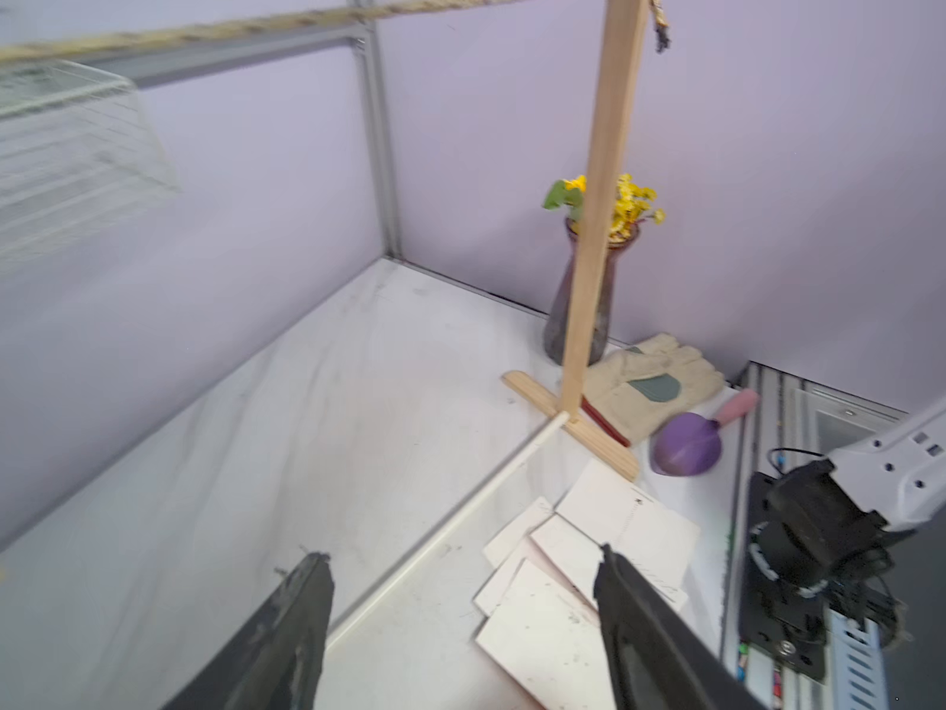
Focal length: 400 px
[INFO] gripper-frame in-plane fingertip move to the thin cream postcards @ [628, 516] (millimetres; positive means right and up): 191, -296
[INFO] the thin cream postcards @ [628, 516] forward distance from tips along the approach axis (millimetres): 280
